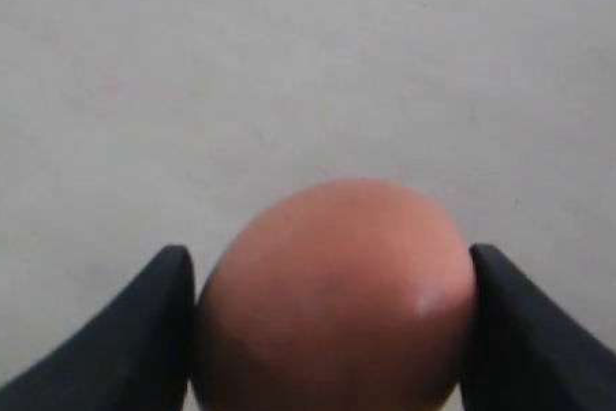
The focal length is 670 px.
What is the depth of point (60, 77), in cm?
38.9
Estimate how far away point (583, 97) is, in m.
0.390
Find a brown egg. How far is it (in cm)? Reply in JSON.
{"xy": [333, 313], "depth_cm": 9.0}
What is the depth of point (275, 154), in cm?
34.2
